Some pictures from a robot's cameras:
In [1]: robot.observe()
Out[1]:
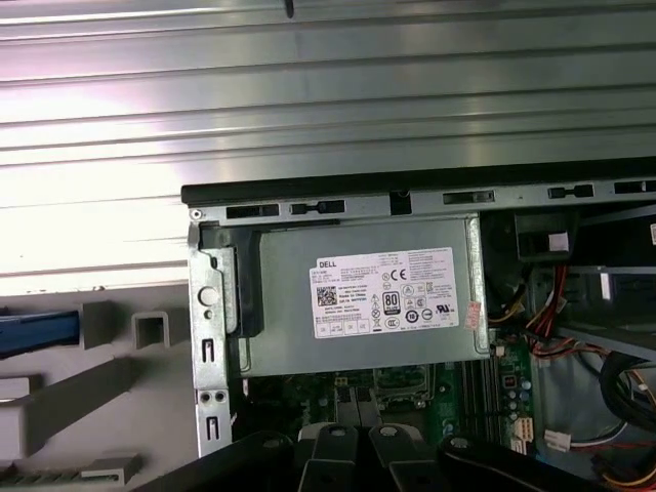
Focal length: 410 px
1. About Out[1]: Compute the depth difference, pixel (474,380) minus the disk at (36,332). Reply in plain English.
Taking the disk at (36,332) as the reference, pixel (474,380) is farther away by 68 mm.
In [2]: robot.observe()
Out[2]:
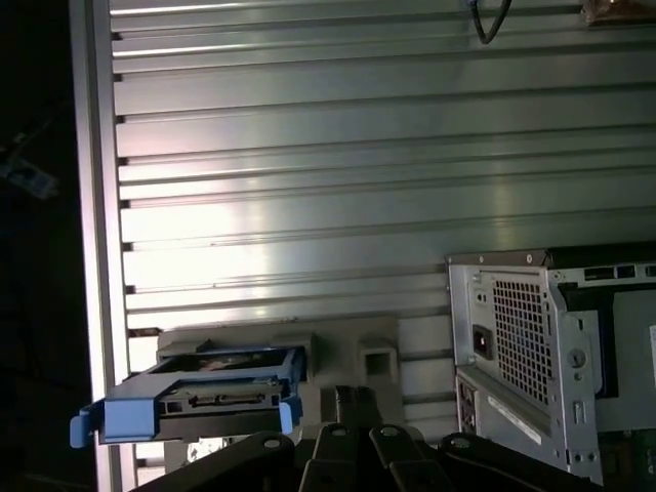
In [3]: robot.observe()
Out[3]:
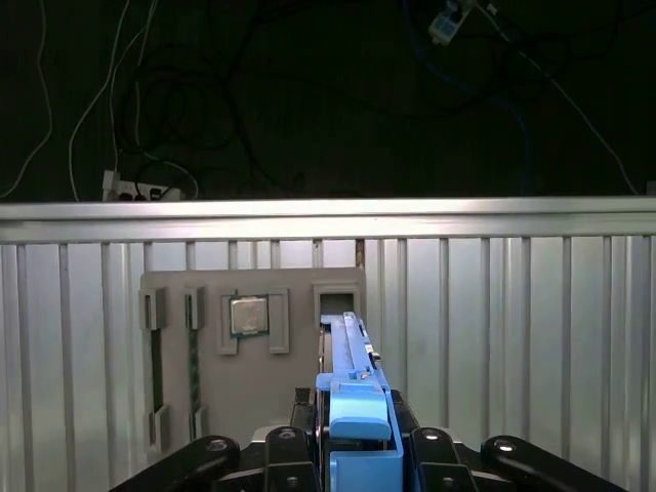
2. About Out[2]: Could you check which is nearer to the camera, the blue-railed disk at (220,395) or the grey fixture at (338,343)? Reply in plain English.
Comparing the blue-railed disk at (220,395) and the grey fixture at (338,343), the smaller distance from the camera belongs to the blue-railed disk.
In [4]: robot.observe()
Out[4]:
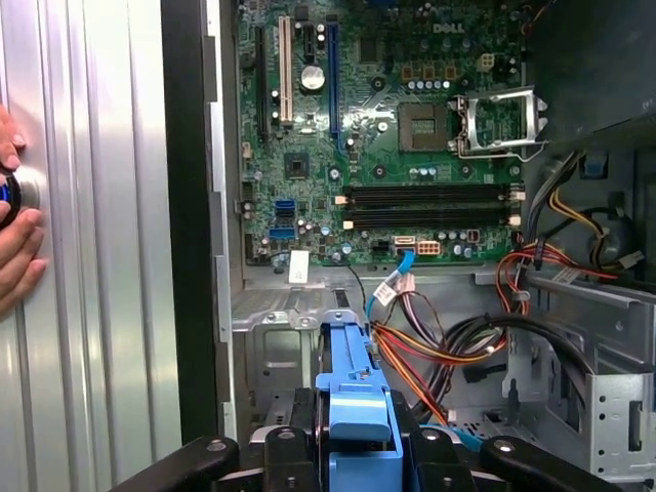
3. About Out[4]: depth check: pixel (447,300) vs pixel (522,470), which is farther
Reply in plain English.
Of pixel (447,300) and pixel (522,470), the more distant from the viewpoint is pixel (447,300).
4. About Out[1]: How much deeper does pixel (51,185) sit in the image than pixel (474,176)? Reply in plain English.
Seen from the camera, pixel (51,185) lies further off than pixel (474,176) by about 167 mm.
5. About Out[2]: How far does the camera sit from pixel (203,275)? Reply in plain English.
Pixel (203,275) appears at a camera distance of 374 mm.
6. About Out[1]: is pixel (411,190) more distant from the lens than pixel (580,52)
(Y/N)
N
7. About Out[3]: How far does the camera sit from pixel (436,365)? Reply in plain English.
Along the camera's viewing axis, pixel (436,365) is 389 mm out.
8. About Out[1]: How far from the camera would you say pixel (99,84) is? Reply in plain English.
Measured from the camera, pixel (99,84) is 381 mm away.
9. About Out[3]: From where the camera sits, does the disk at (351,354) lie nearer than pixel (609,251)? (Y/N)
Y
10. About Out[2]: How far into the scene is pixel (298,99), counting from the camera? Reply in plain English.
From the lens, pixel (298,99) is about 380 mm away.
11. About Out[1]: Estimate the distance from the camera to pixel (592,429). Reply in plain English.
Judging by eye, pixel (592,429) is 364 mm from the camera.
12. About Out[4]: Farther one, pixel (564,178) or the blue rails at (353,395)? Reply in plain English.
Given pixel (564,178) and the blue rails at (353,395), the farther one from the lens is pixel (564,178).
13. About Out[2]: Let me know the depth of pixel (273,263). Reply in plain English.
Looking through the camera, pixel (273,263) is about 375 mm away.
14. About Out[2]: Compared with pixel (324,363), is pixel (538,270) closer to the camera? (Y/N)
Y
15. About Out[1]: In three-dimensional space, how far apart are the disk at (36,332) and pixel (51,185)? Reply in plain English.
The actual distance between the disk at (36,332) and pixel (51,185) is close to 162 mm.
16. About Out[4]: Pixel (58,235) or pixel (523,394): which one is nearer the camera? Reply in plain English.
Of pixel (58,235) and pixel (523,394), the one in front from the camera's view is pixel (523,394).
